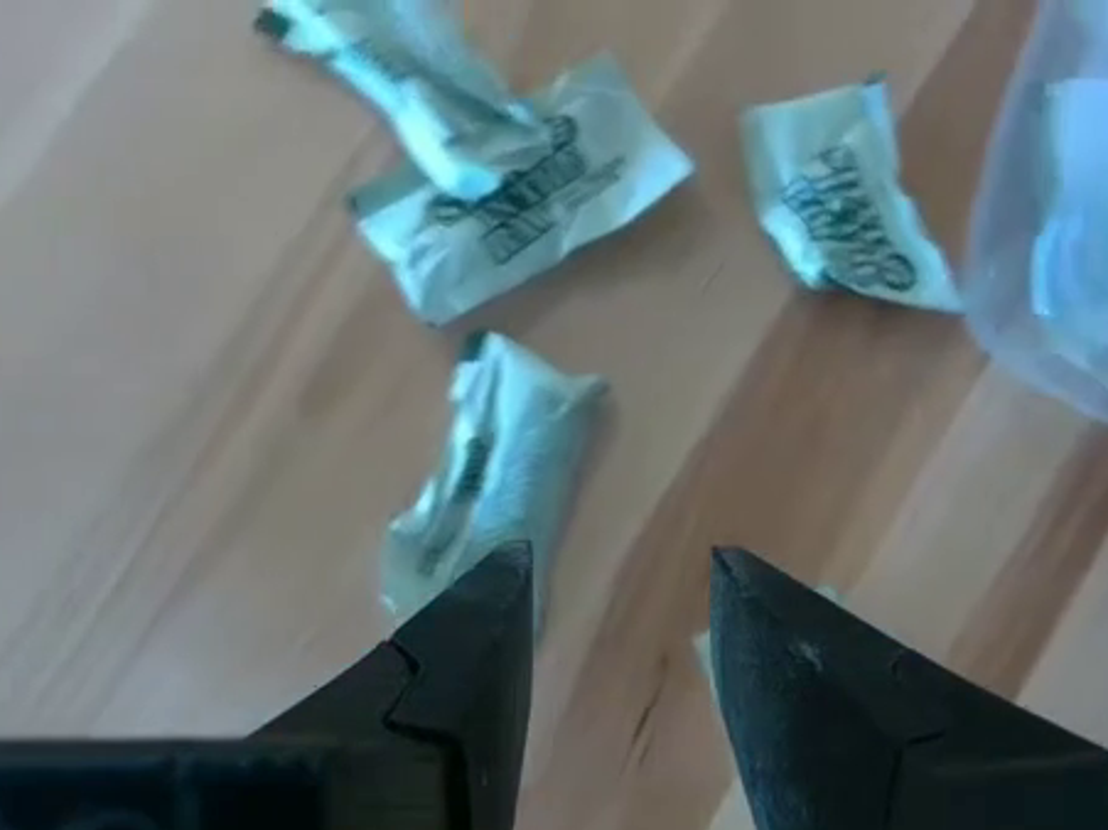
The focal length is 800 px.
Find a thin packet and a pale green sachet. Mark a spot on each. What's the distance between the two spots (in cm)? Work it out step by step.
Thin packet: at (495, 494), depth ≈ 15.1 cm
Pale green sachet: at (463, 246), depth ≈ 14.9 cm
Gap in the image plane ≈ 4.7 cm
Depth gap = 15.1 − 14.9 = 0.2 cm
Straight-line distance = √(gap in the image plane² + depth gap²) = √(4.7² + 0.2²) = 4.7 cm
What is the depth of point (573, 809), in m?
0.154
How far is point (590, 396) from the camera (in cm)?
15.4
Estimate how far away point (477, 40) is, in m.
0.157
